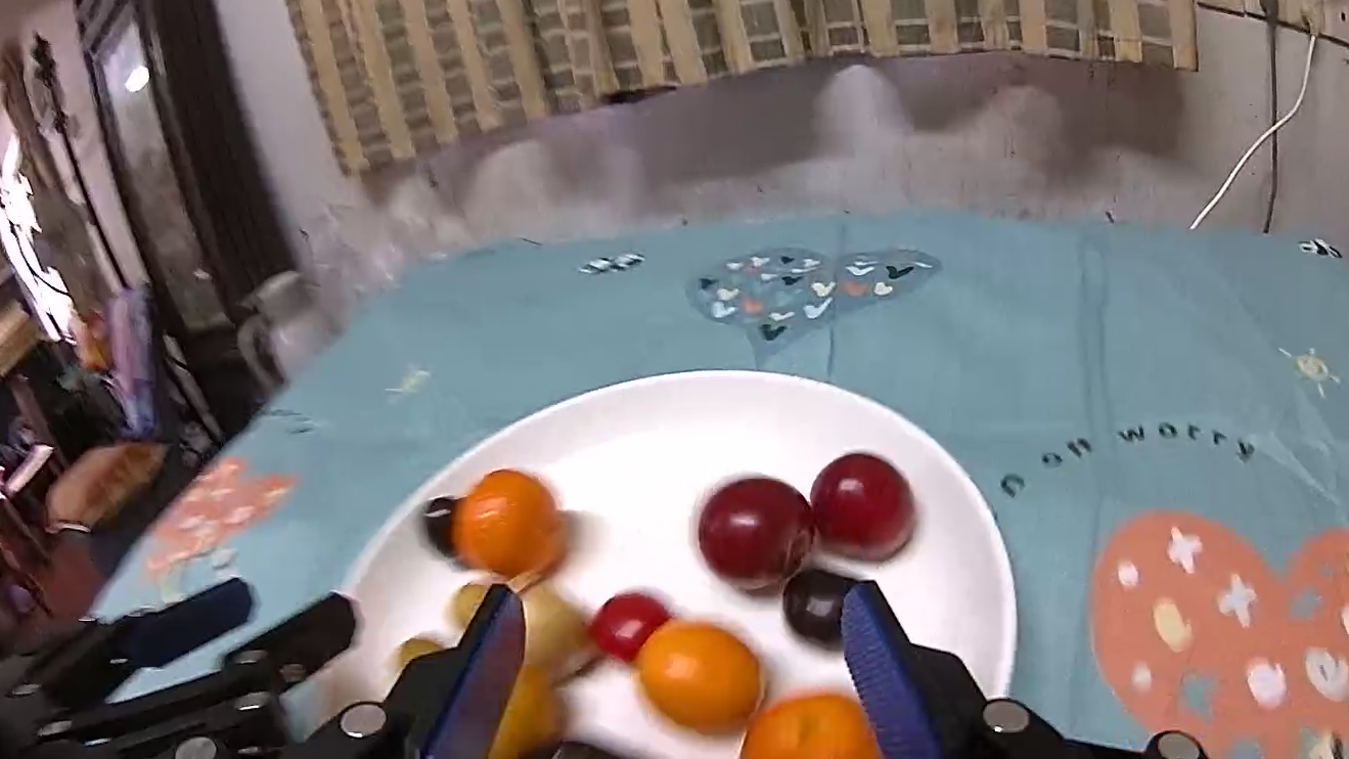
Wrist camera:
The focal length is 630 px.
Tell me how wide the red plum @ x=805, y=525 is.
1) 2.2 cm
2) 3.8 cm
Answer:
2
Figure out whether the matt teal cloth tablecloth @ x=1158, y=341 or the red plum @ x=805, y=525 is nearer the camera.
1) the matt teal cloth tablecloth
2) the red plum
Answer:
2
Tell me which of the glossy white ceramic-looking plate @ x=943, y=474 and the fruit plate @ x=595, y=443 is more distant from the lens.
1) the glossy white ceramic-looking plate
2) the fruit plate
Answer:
2
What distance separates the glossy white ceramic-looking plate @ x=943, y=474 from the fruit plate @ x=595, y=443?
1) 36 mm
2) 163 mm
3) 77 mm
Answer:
2
